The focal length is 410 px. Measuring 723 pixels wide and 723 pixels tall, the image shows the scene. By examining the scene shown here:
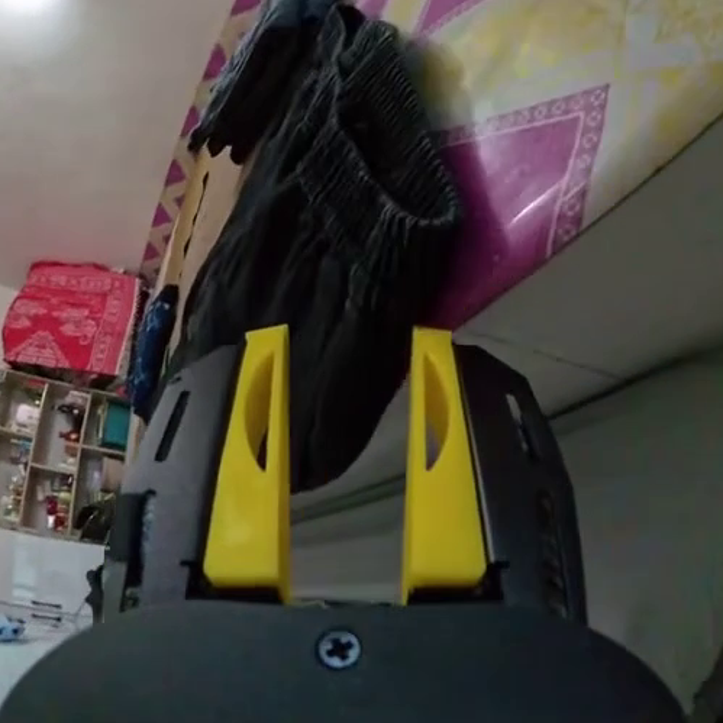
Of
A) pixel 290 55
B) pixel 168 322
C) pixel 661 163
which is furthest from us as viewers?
pixel 168 322

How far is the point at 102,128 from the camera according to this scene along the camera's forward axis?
2.094 m

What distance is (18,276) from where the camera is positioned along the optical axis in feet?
10.119

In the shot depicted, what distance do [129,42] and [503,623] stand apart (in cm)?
276.7

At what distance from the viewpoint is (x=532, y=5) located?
0.562 ft

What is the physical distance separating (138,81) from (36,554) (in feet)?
10.275

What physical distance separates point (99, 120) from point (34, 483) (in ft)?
9.279

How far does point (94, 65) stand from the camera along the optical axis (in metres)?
1.713

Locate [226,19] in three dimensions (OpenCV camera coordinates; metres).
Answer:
(-0.718, -1.811, 1.637)

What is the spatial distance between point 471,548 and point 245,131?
758 millimetres

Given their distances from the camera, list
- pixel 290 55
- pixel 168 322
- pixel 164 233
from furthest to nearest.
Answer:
1. pixel 164 233
2. pixel 168 322
3. pixel 290 55

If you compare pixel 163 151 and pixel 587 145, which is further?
pixel 163 151

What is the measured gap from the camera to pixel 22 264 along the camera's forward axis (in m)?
2.966

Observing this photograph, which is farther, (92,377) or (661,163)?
(92,377)

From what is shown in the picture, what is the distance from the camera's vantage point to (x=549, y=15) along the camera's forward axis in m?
0.161

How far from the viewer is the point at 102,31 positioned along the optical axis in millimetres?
1537

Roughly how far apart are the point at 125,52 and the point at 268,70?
2.187 metres

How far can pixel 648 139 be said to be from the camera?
0.122 meters

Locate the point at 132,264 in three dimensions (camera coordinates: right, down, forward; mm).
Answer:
(-2050, -846, 3249)

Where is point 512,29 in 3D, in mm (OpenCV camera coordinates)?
(92, -196, 185)

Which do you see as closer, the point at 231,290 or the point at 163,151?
the point at 231,290

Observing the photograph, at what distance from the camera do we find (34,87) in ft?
5.554

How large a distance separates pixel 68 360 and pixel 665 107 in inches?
145.58
